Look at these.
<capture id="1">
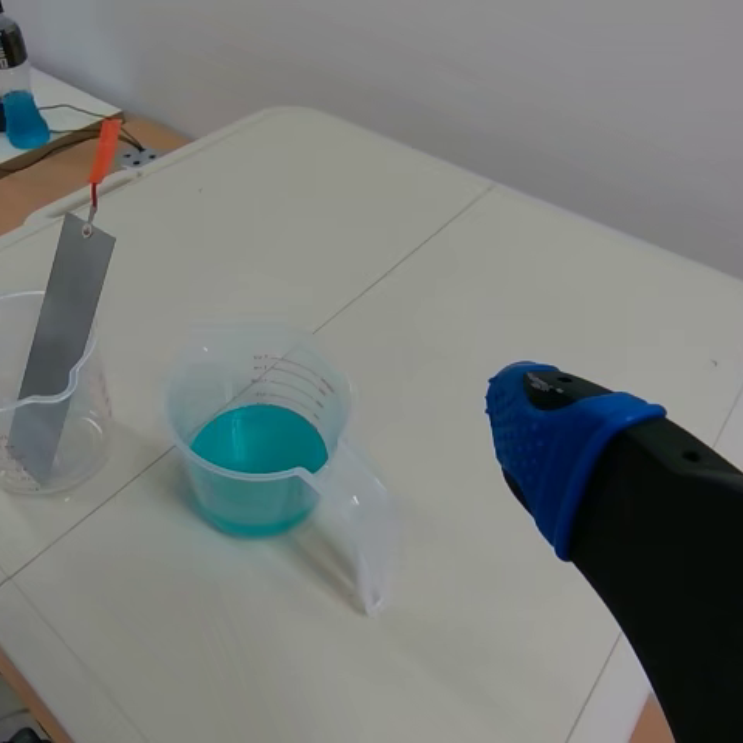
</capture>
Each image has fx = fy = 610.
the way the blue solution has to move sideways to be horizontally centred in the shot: right.
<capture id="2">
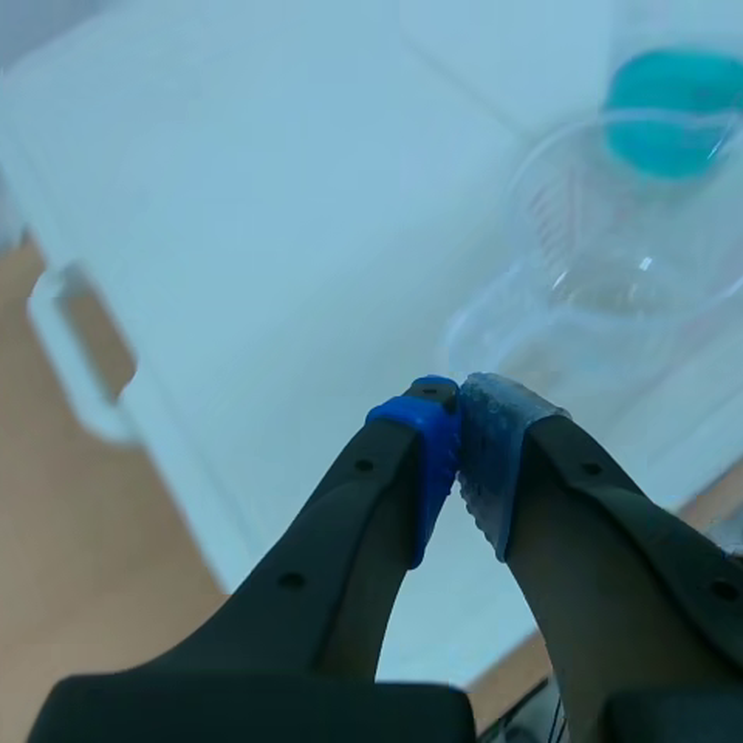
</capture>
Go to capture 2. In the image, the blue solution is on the right.
